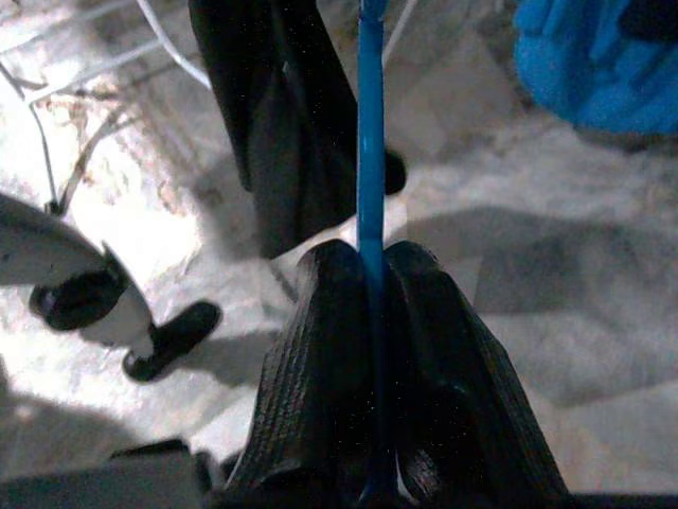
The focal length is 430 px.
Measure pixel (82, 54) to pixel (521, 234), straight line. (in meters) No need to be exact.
1.17 m
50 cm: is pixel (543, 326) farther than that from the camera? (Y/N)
Y
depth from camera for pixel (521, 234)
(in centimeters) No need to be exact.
85 cm
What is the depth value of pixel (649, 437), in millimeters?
675 mm
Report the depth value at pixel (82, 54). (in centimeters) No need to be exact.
112 cm
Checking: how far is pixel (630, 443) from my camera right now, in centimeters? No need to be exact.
67 cm
